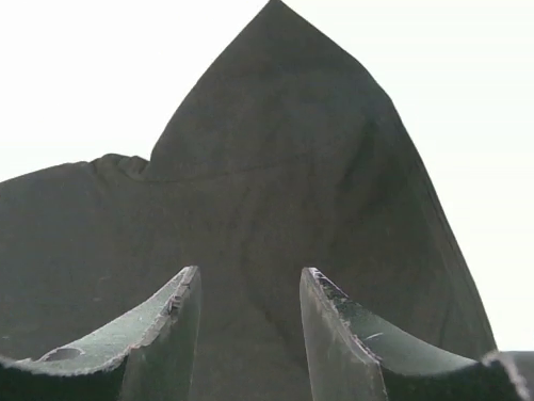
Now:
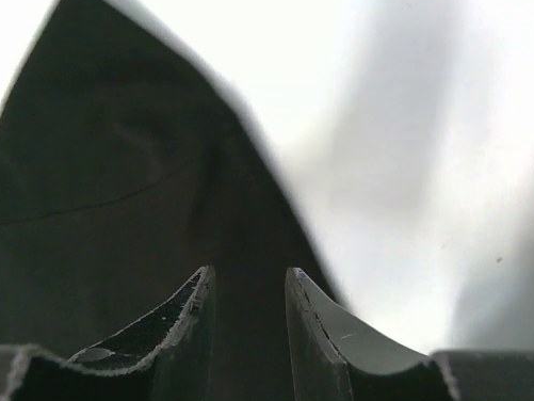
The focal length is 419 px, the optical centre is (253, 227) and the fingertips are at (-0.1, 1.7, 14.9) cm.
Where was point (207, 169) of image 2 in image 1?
[361, 139]
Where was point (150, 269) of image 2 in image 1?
[297, 224]
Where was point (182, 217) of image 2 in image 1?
[334, 179]
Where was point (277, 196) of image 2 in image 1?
[417, 163]
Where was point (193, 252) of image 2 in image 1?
[338, 209]
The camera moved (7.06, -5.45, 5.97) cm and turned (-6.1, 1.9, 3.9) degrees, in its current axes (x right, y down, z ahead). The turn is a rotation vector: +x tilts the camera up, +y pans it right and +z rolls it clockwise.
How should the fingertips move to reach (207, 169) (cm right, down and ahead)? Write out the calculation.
Same point in image 1: (361, 139)
Lens distortion: small
With the camera's turn undone = (361, 139) rotated by (6.1, -1.9, -3.9) degrees = (341, 85)
Parallax in x = 341 - 207 = 134 px
Pixels from centre = 341 - 253 = 88 px
Depth = (focal length * move right - pixels from centre * move ahead) / parallax = (419 * 7.06 - 88 * 5.97) / 134 = (2958.14 - 525.36) / 134 = 2432.78 / 134 = 18.2 cm
Right of the camera = (x - centre x) * depth / focal length = (207 - 253) * 18.2 / 419 = -2.0 cm
Down from the camera = (y - centre y) * depth / focal length = (169 - 227) * 18.2 / 419 = -2.5 cm
From the fingertips = (right, down, depth) - fingertips = (-2.0, -2.5, 18.2) - (-0.1, 1.7, 14.9) = (-1.9, -4.2, 3.3) cm
Would closing now pinch that exact spot? no
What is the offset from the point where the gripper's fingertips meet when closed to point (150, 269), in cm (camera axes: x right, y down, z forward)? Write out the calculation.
Same point in image 1: (297, 224)
Lens distortion: small
With the camera's turn undone = (297, 224) rotated by (6.1, -1.9, -3.9) degrees = (281, 177)
Parallax in x = 281 - 150 = 131 px
Pixels from centre = 281 - 253 = 28 px
Depth = (focal length * move right - pixels from centre * move ahead) / parallax = (419 * 7.06 - 28 * 5.97) / 131 = (2958.14 - 167.16) / 131 = 2790.98 / 131 = 21.3 cm
Right of the camera = (x - centre x) * depth / focal length = (150 - 253) * 21.3 / 419 = -5.2 cm
Down from the camera = (y - centre y) * depth / focal length = (269 - 227) * 21.3 / 419 = 2.1 cm
From the fingertips = (right, down, depth) - fingertips = (-5.2, 2.1, 21.3) - (-0.1, 1.7, 14.9) = (-5.1, 0.4, 6.4) cm
Would closing now pinch that exact spot? no
